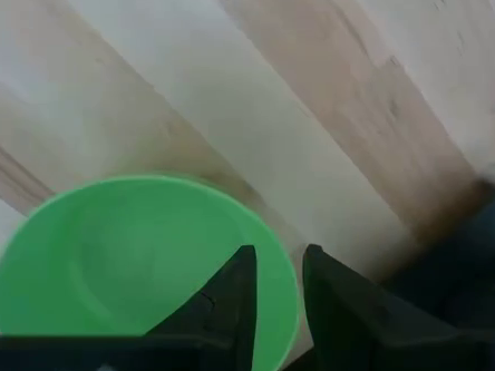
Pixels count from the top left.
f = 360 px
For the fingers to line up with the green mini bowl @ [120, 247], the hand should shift 7 centimetres left.
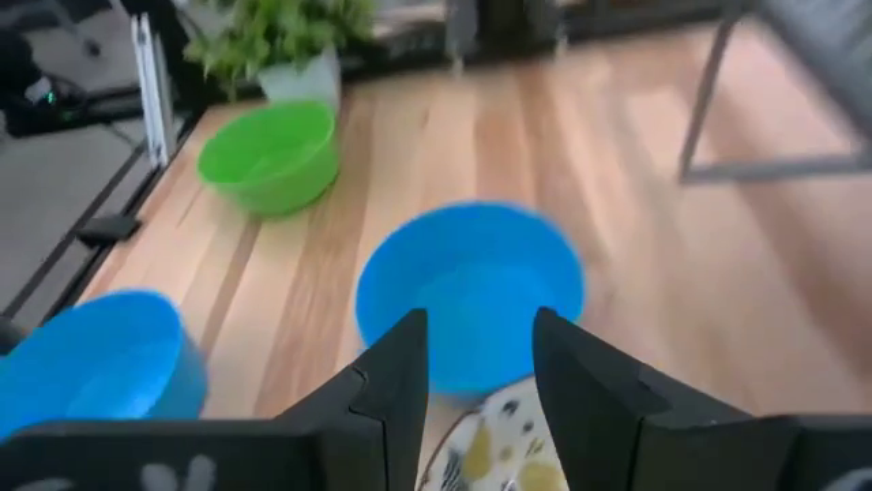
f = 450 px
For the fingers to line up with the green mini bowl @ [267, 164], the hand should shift 17 centimetres left.
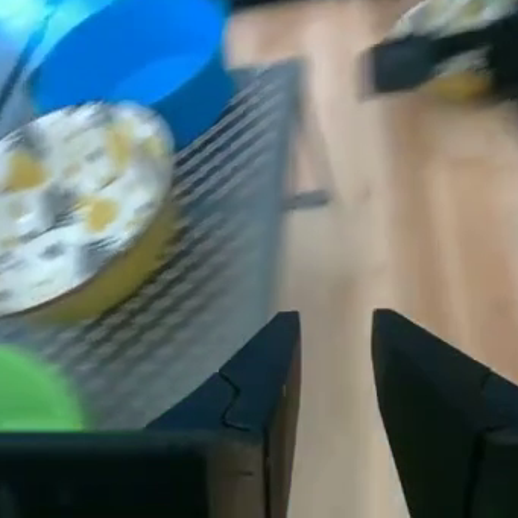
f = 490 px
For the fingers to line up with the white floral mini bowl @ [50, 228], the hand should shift 14 centimetres left.
